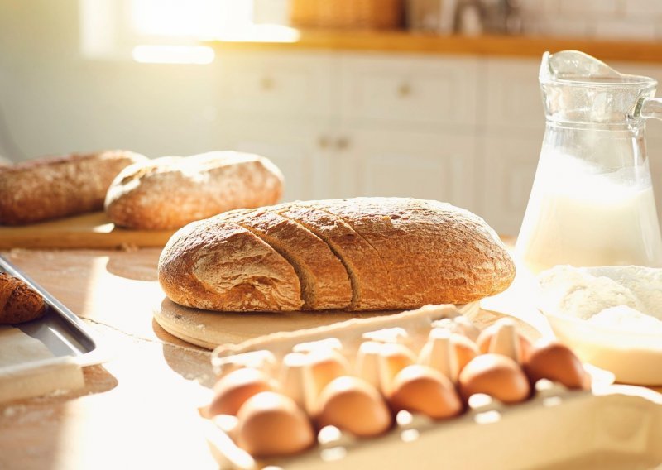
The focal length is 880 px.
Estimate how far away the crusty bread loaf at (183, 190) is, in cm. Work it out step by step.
Endpoints: (103, 206), (280, 170)
True span ≈ 32.2 cm
Span in the image = √((280 - 103)² + (206 - 170)²) = 181 px
Distance from the camera = focal length · true span / span in the image = 880 · 32.2 / 181 = 156.6 cm
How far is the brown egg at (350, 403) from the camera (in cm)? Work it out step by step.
Endpoints: (317, 415), (391, 415)
True span ≈ 4.9 cm
Span in the image = 391 - 317 = 74 px
Distance from the camera = focal length · true span / span in the image = 880 · 4.9 / 74 = 58.3 cm
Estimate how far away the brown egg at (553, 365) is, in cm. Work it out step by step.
Endpoints: (522, 366), (589, 374)
True span ≈ 4.9 cm
Span in the image = √((589 - 522)² + (374 - 366)²) = 67 px
Distance from the camera = focal length · true span / span in the image = 880 · 4.9 / 67 = 64.4 cm
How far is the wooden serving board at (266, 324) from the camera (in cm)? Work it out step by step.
Endpoints: (154, 307), (477, 314)
True span ≈ 37.0 cm
Span in the image = √((477 - 154)² + (314 - 307)²) = 323 px
Distance from the camera = focal length · true span / span in the image = 880 · 37.0 / 323 = 100.8 cm
